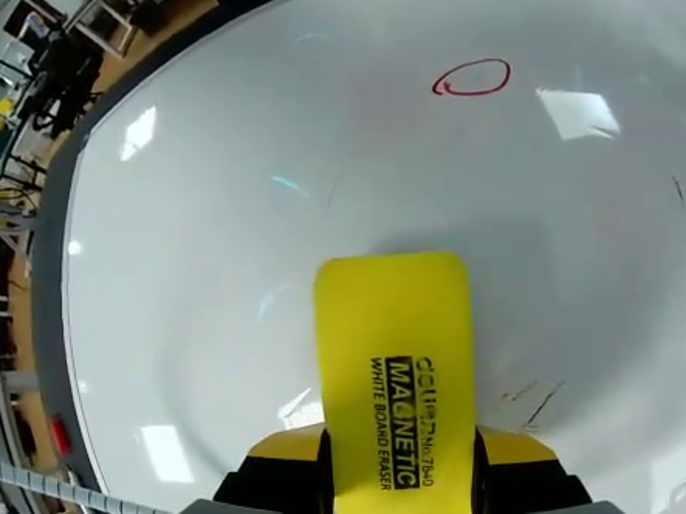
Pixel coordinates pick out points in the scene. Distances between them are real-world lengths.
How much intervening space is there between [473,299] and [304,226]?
0.262 feet

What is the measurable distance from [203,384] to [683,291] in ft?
0.792

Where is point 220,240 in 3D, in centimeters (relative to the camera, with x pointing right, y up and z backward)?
(-6.4, 0.9, -16.3)

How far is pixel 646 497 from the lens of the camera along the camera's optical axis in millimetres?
68

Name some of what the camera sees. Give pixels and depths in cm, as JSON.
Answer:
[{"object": "eraser", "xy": [395, 392], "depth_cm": 8.5}, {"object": "red circle", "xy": [471, 79], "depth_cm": 13.8}]

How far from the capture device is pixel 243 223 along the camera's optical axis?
0.160m

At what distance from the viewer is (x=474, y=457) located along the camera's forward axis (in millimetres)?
76

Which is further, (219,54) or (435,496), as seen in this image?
(219,54)

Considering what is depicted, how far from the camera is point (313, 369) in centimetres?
13.3

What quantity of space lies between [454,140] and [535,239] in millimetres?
57

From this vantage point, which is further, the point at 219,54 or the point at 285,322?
the point at 219,54

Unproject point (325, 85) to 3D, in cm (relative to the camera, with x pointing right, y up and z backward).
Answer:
(-1.3, 9.5, -16.4)

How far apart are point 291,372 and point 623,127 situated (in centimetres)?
20.0

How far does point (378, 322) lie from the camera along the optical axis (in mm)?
90

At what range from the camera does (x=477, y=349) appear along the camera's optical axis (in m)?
0.114

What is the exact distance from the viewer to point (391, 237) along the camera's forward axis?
0.134 meters

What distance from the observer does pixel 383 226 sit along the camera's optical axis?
0.446ft

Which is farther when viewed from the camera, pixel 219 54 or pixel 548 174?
pixel 219 54
